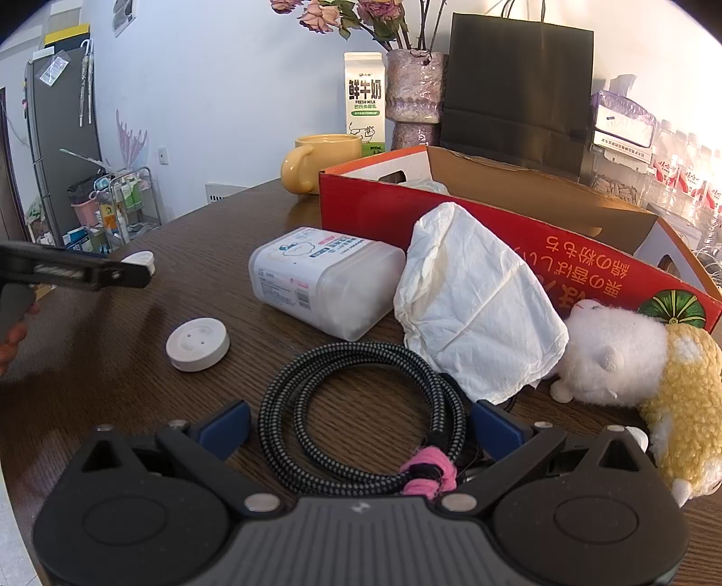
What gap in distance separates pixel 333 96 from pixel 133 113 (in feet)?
4.62

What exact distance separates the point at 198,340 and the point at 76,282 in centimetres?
10.2

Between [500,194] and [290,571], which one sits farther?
[500,194]

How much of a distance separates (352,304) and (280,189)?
14.22 inches

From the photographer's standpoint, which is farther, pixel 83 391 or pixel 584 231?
pixel 584 231

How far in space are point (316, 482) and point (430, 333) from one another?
9.6cm

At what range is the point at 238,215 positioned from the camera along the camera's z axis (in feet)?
1.26

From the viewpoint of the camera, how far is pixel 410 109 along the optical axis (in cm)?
51.3

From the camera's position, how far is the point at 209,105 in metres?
0.93

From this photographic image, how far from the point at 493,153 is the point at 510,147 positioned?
33mm

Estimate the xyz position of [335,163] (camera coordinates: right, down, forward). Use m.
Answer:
(-0.035, -0.214, 0.407)

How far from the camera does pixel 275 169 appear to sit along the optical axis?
36.65 inches

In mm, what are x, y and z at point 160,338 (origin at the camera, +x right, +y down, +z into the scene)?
(-139, 9, 202)

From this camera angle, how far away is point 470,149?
511 millimetres

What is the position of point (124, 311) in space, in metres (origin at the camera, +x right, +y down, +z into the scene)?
(-0.196, -0.011, 0.226)

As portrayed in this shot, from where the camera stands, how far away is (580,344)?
5.46 inches

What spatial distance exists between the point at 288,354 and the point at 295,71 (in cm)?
87.8

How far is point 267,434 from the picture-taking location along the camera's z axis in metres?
0.14

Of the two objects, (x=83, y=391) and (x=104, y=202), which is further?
(x=104, y=202)

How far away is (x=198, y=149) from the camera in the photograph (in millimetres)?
1084

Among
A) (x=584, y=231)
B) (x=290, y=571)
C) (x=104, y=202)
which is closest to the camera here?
(x=290, y=571)

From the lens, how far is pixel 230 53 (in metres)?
0.76

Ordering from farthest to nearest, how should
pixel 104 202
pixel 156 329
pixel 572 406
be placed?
pixel 104 202 > pixel 156 329 > pixel 572 406
